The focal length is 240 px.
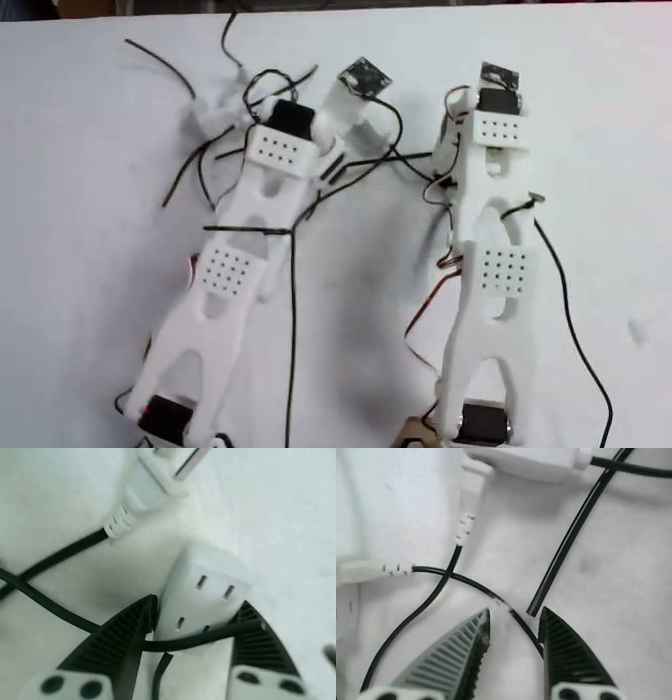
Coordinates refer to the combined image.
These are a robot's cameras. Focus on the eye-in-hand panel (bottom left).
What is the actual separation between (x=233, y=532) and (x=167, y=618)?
5.5 centimetres

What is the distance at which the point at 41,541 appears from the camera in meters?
0.130

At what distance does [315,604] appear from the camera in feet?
0.434

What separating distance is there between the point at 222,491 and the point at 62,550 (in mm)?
88

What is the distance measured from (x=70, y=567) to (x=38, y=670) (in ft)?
0.297

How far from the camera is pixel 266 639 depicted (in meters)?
0.097

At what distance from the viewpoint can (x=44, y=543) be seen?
130mm

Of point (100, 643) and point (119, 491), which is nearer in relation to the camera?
point (100, 643)

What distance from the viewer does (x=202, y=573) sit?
11.1cm

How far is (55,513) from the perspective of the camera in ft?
0.402

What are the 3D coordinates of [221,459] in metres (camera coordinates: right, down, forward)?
(0.025, -0.049, 0.106)

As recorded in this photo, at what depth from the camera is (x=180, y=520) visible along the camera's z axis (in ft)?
0.392

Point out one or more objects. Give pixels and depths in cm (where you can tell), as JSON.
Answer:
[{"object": "black cable", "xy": [61, 612]}, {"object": "loose white two-prong plug", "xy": [149, 482], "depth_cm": 10.5}, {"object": "white outlet block", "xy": [205, 592], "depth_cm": 11.5}]

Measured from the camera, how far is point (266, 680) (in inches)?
2.87

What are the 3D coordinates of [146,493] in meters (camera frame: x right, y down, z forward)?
(-0.008, -0.035, 0.108)

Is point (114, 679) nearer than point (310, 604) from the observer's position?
Yes

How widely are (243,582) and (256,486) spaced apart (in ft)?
0.147

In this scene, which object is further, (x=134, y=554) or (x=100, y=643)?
(x=134, y=554)
